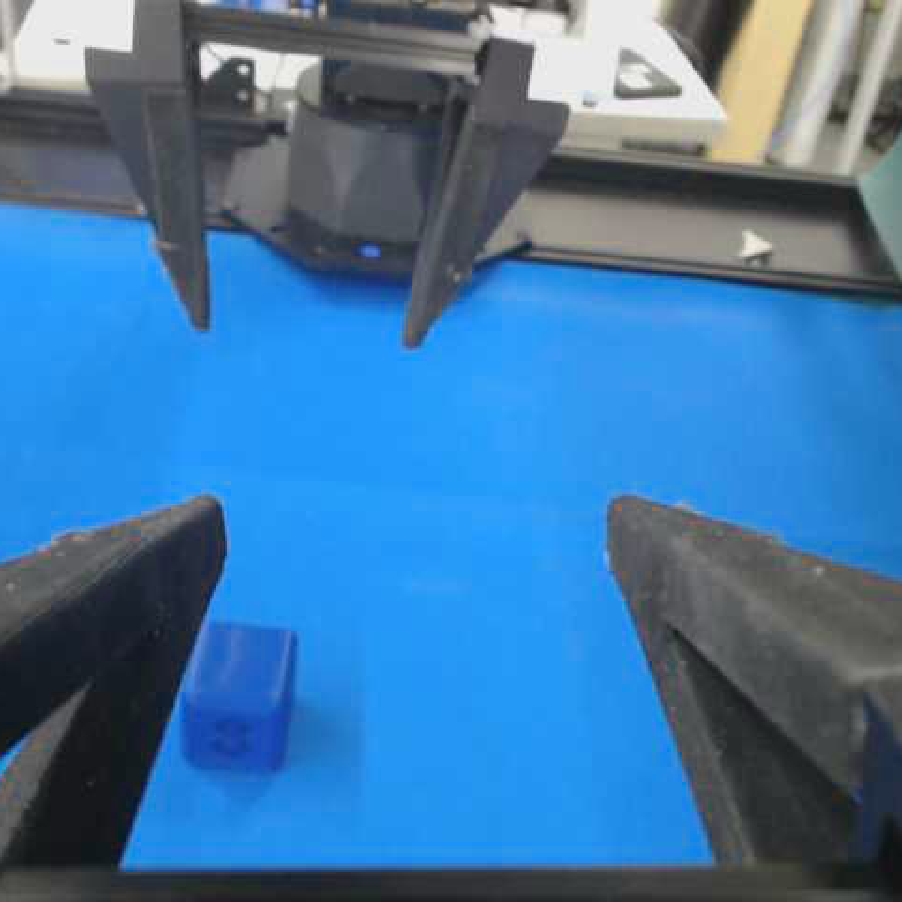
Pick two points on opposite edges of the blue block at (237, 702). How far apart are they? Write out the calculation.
True size ≈ 5.6 cm
Endpoints: (233, 769), (242, 627)
Size in the image = sqrt((242 - 233)^2 + (769 - 627)^2) = 142 px
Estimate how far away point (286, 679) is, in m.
0.441
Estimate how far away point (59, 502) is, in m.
0.571
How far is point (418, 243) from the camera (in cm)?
76.4
